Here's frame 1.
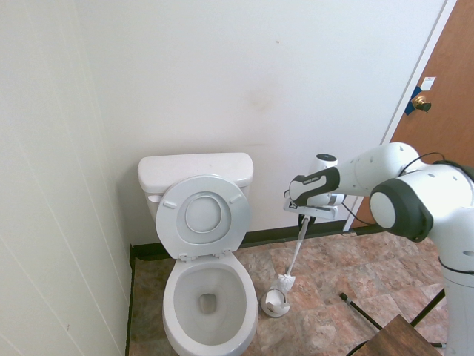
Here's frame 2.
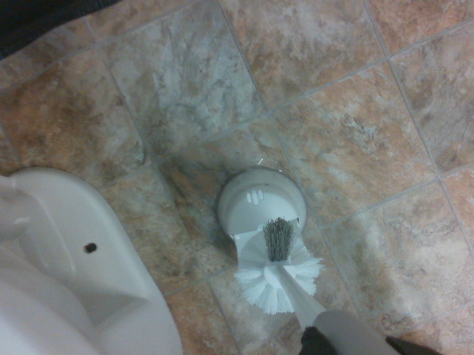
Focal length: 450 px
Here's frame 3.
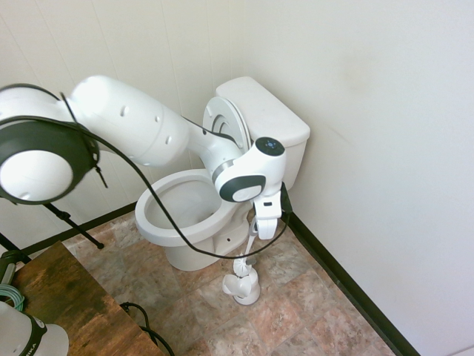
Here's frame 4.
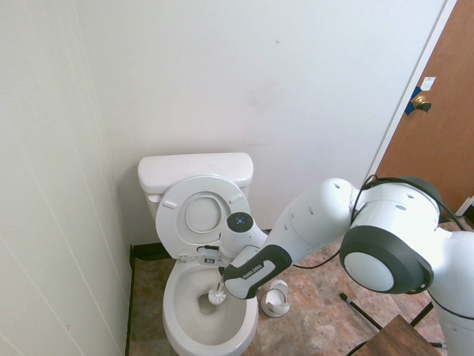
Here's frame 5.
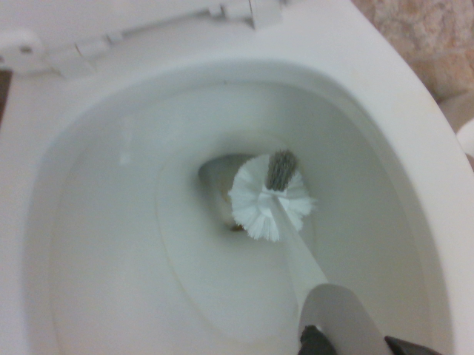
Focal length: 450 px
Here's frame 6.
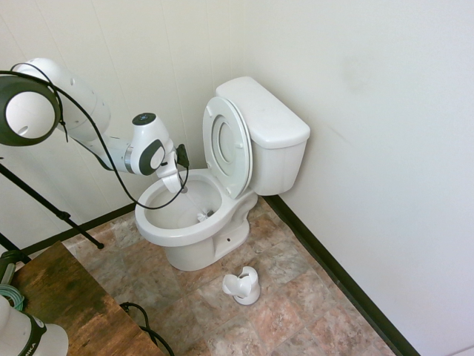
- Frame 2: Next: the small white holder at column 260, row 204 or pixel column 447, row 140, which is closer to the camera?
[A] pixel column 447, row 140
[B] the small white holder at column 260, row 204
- B
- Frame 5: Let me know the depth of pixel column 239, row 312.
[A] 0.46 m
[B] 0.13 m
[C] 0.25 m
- A
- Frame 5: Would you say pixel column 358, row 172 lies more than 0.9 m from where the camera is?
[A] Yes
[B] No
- B
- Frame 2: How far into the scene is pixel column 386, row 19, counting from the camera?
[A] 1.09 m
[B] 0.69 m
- B
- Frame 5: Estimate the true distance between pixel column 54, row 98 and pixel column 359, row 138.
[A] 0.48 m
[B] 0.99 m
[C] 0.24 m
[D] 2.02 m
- C
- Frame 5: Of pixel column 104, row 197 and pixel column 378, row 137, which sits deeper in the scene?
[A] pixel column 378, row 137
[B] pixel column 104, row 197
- B
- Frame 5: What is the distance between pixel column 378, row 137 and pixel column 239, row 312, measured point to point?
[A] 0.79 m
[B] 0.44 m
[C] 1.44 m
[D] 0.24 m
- D
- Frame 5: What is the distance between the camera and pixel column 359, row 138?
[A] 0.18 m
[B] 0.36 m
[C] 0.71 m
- B
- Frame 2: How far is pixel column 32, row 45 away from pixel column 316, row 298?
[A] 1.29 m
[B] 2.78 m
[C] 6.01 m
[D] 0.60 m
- D
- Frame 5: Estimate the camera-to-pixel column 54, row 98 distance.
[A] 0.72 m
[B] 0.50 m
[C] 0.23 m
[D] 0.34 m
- D
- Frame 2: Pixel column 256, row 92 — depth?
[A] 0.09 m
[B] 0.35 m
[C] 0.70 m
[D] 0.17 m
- C
